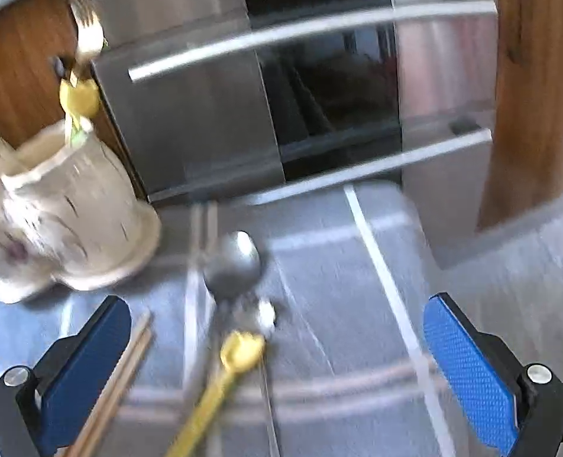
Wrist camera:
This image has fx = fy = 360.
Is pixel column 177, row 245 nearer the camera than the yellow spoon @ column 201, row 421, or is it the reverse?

the yellow spoon @ column 201, row 421

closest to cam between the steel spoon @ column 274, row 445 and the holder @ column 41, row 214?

the steel spoon

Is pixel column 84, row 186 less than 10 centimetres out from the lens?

no

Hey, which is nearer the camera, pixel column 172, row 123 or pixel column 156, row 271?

pixel column 156, row 271

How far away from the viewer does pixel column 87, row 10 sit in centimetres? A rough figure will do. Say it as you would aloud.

twenty-two centimetres

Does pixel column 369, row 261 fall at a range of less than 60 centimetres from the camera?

yes

